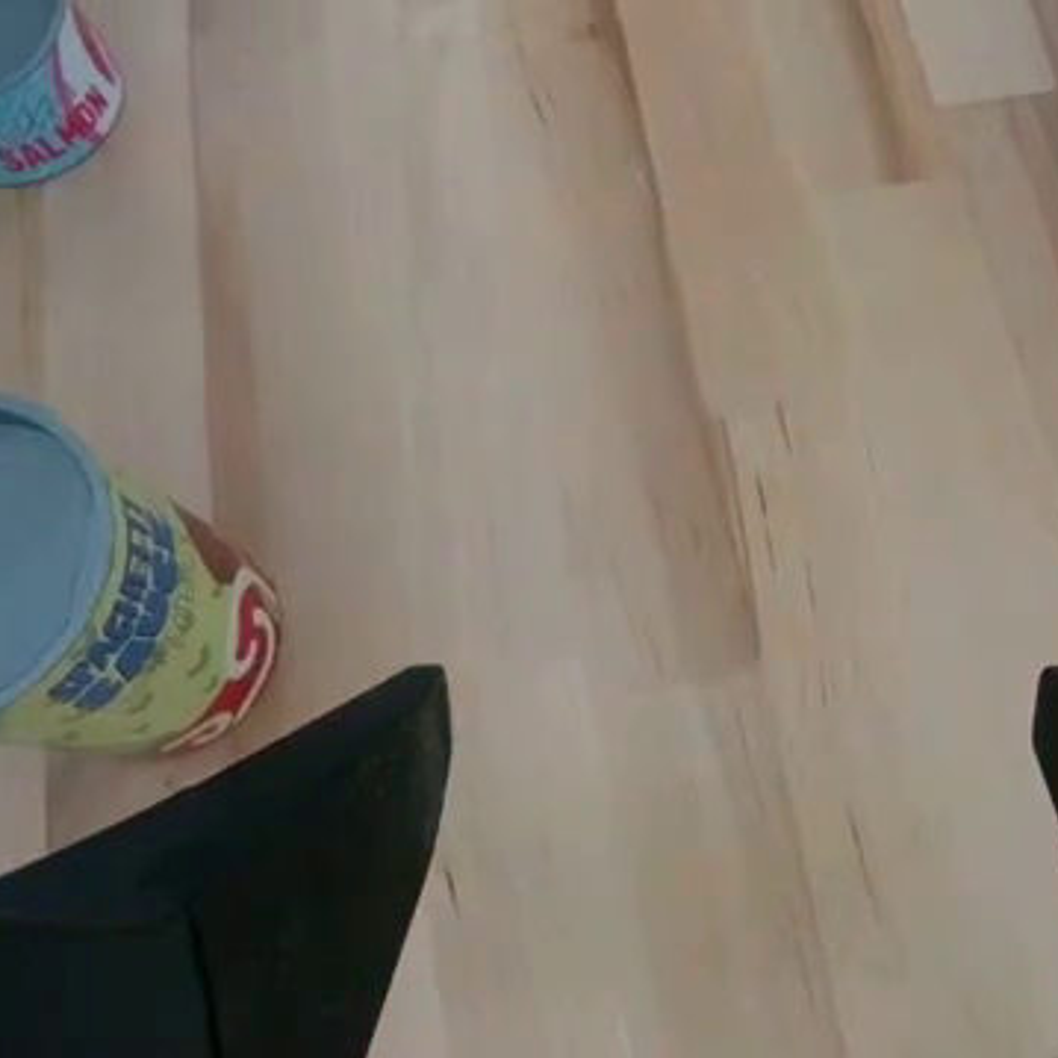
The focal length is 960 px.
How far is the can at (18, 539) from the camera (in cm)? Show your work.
Actual size ≈ 6.2 cm
Edge pixels: (3, 741), (29, 403)
Apparent size = √((29 - 3)² + (741 - 403)²) = 339 px
Distance from the camera = focal length × actual size / apparent size = 960 × 6.2 / 339 = 17.6 cm
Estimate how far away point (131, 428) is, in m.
0.267
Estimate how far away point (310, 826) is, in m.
0.073
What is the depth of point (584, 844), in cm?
23.7
